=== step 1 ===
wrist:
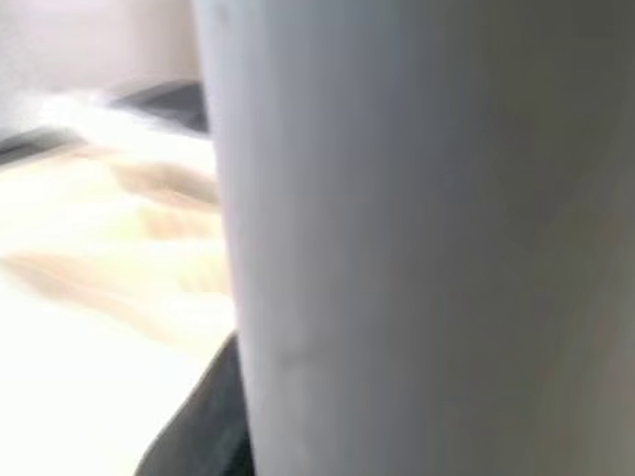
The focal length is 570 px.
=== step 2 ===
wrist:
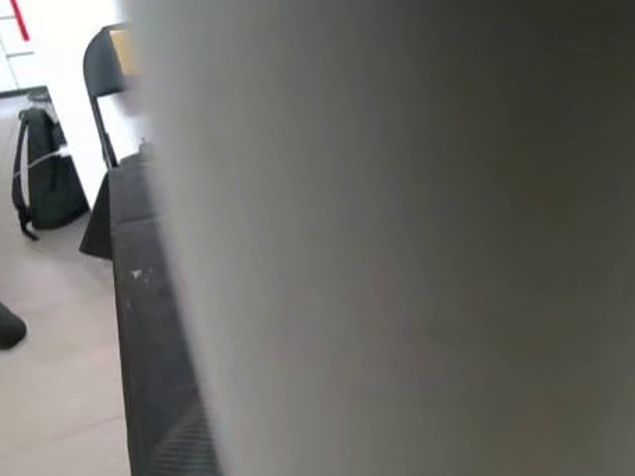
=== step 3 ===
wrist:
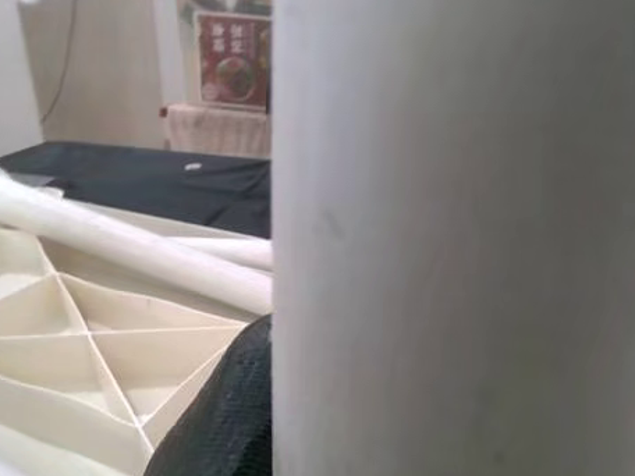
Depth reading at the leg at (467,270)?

approx. 43mm

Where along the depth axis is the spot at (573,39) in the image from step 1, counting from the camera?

approx. 36mm

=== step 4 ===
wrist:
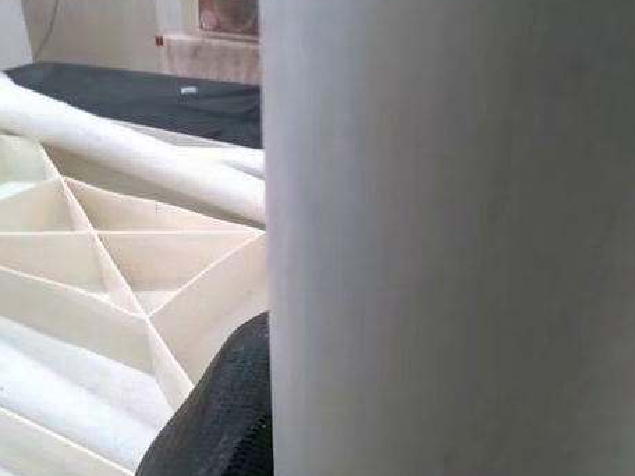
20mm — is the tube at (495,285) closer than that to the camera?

no

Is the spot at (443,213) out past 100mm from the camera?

no

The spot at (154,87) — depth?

approx. 827mm

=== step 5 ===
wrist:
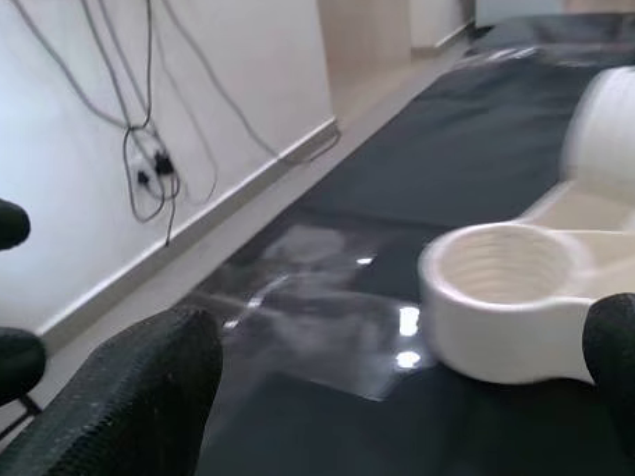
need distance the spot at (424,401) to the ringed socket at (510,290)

approx. 51mm

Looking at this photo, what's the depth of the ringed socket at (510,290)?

approx. 204mm

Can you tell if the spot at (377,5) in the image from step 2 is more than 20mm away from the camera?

yes

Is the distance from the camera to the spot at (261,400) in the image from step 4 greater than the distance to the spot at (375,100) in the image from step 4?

yes

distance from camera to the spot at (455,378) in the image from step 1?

approx. 47mm

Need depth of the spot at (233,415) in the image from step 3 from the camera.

approx. 62mm

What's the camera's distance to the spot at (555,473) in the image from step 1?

approx. 52mm

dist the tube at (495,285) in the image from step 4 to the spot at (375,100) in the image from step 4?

approx. 17mm

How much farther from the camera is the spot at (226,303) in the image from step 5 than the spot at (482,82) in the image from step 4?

235mm

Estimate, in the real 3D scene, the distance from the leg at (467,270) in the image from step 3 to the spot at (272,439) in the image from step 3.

approx. 30mm

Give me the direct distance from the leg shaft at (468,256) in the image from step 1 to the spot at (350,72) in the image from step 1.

approx. 16mm

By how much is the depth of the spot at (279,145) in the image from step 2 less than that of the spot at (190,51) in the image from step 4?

1037mm

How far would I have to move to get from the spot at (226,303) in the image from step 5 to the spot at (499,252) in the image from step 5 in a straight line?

approx. 131mm

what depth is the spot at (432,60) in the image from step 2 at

approx. 40mm

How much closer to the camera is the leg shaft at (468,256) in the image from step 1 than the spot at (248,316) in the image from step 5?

218mm

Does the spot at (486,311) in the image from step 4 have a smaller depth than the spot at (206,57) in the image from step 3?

yes

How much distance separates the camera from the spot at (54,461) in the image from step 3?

approx. 259mm

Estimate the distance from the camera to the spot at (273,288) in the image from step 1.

approx. 52mm

